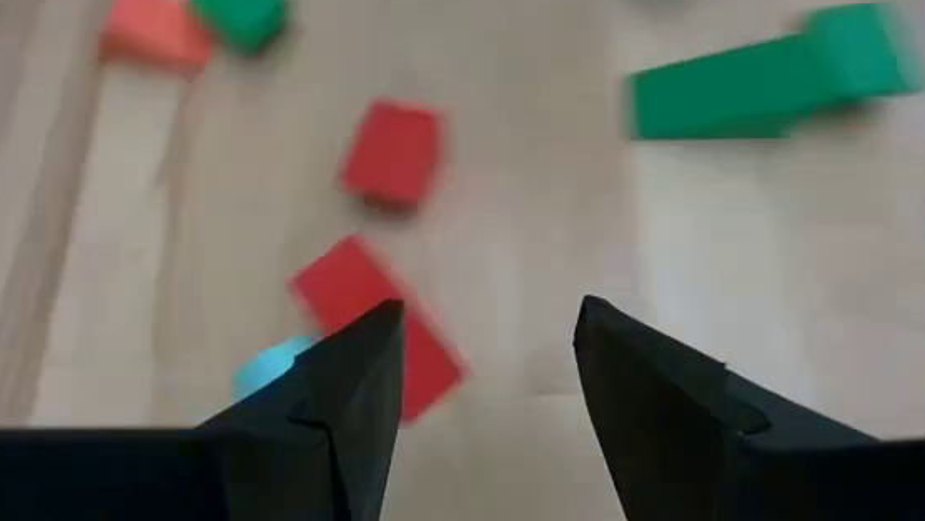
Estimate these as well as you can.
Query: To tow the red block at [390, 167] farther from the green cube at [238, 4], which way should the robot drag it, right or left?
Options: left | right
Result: right
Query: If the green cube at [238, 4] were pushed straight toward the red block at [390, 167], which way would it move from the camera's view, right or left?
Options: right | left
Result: right
